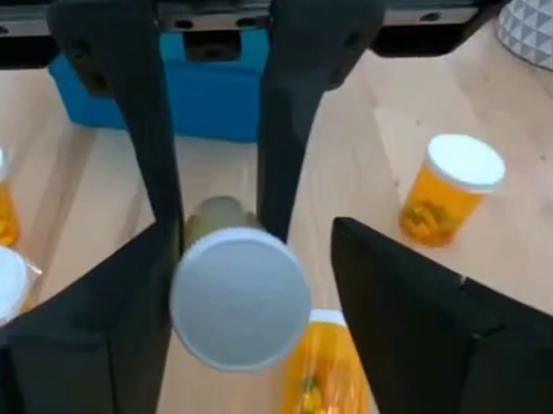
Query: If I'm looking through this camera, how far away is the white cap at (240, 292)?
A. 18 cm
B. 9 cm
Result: B. 9 cm
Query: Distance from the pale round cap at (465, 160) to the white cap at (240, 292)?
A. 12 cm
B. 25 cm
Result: B. 25 cm
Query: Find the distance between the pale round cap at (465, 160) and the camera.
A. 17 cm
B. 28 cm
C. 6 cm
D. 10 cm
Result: B. 28 cm
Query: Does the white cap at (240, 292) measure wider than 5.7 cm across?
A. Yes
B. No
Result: B. No
